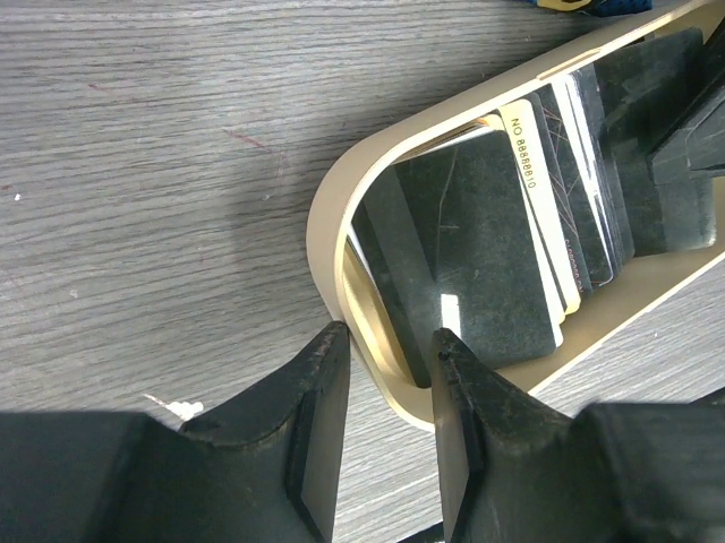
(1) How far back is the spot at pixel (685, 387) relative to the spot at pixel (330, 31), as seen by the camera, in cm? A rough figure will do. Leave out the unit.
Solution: 12
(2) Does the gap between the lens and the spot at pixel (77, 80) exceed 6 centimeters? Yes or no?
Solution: yes
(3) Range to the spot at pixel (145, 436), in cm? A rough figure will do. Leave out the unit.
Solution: 4
